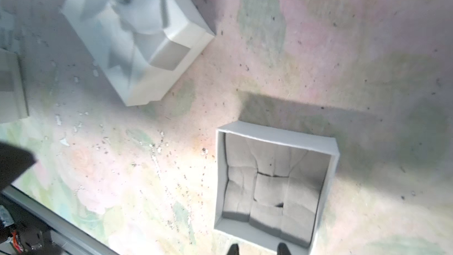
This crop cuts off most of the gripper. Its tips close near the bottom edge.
Exercise: find the lateral displacement from the fingertips to the white box seen at (144, 38). I need it in cm. 6.4 centimeters left.
If the gripper moves 2 centimeters in the direction it points, is it still short of the white box seen at (144, 38), or not? Yes.
From the wrist camera's point of view, how high or low is the white box seen at (144, 38) relative to the gripper's aim (cm)? 9.2 centimeters up.
